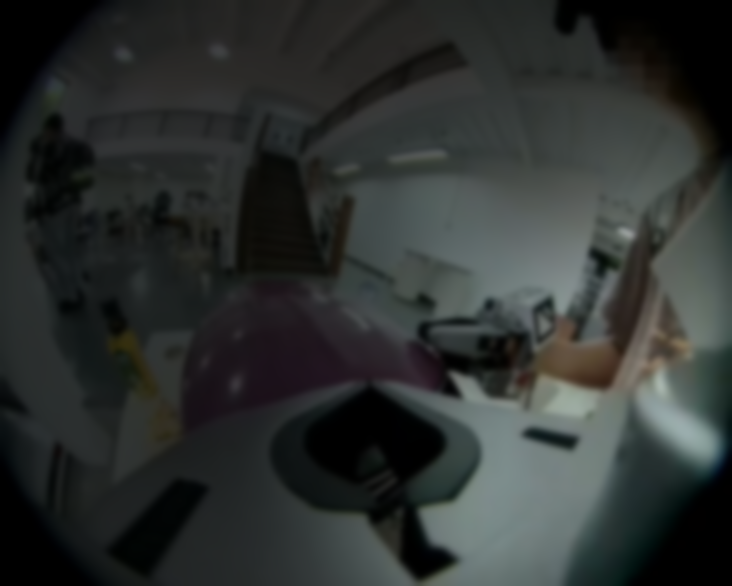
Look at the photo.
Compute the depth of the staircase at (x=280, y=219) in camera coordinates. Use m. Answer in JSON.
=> {"answer_m": 2.87}
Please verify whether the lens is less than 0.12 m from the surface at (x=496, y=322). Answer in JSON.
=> {"answer": false}
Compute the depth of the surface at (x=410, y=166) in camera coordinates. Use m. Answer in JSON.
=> {"answer_m": 2.90}
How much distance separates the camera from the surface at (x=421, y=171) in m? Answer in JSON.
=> {"answer_m": 2.73}
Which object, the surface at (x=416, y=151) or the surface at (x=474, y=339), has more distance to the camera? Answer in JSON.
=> {"answer": "surface at (x=416, y=151)"}
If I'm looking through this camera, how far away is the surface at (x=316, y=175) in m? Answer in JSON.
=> {"answer_m": 3.38}
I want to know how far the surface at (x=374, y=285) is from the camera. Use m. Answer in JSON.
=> {"answer_m": 0.62}
